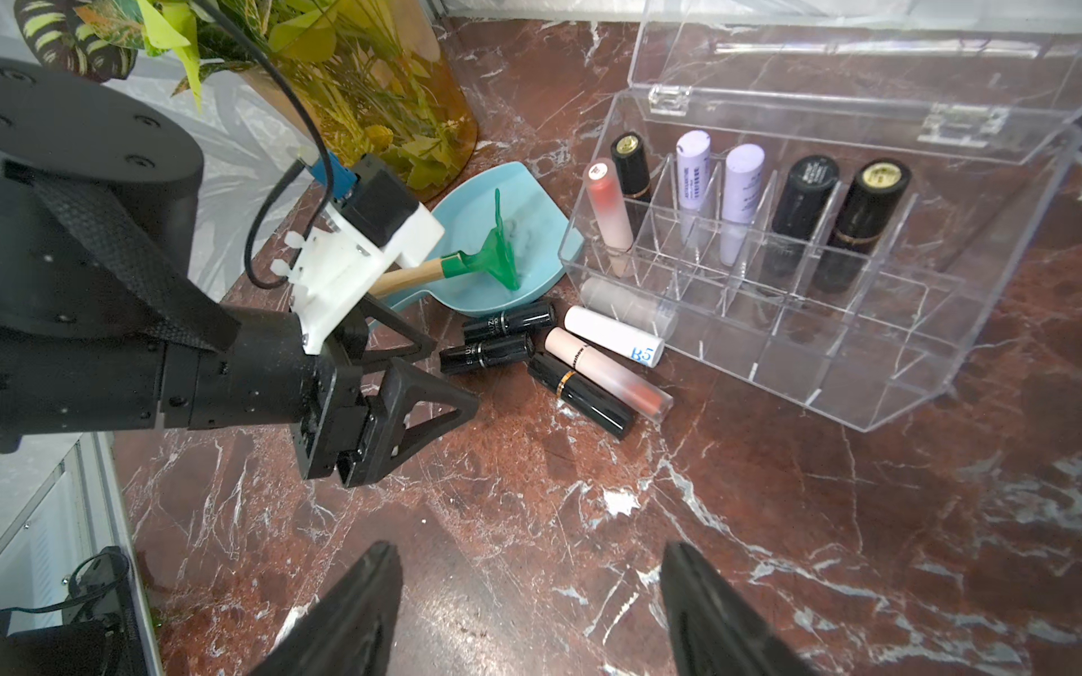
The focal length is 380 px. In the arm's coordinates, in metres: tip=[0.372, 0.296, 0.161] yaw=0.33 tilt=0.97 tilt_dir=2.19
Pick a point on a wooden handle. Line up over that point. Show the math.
Wooden handle: pixel (434, 271)
Spot straight below the gripper: (630, 548)
Error right in the image ≈ -0.134 m
Error up in the image ≈ 0.192 m
Image right, in the arm's axes = (cos(yaw), sin(yaw)) = (cos(0.33), sin(0.33)) = (0.946, 0.324)
Image up, in the arm's axes = (-sin(yaw), cos(yaw)) = (-0.324, 0.946)
Move = error right × image right + error up × image up = -0.134 × (0.946, 0.324) + 0.192 × (-0.324, 0.946) = (-0.189, 0.138) m
Target = tip + move = (0.372, 0.296) + (-0.189, 0.138) = (0.183, 0.434) m
Distance to move = √((-0.189)² + 0.138²) = 0.234 m
Lined up before the move (within 0.02 m)? 0.234 ≥ 0.02, so no
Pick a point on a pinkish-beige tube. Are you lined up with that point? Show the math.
Pinkish-beige tube: pixel (617, 381)
Spot straight below the gripper: (630, 548)
Error right in the image ≈ 0.005 m, ignoring height (the point only appears left of the landing spot because of the viewpoint)
Error up in the image ≈ 0.088 m
Image right, in the arm's axes = (cos(yaw), sin(yaw)) = (cos(0.33), sin(0.33)) = (0.946, 0.324)
Image up, in the arm's axes = (-sin(yaw), cos(yaw)) = (-0.324, 0.946)
Move = error right × image right + error up × image up = 0.005 × (0.946, 0.324) + 0.088 × (-0.324, 0.946) = (-0.024, 0.085) m
Target = tip + move = (0.372, 0.296) + (-0.024, 0.085) = (0.348, 0.381) m
Distance to move = √((-0.024)² + 0.085²) = 0.088 m
Lined up (within 0.02 m)? 0.088 ≥ 0.02, so no
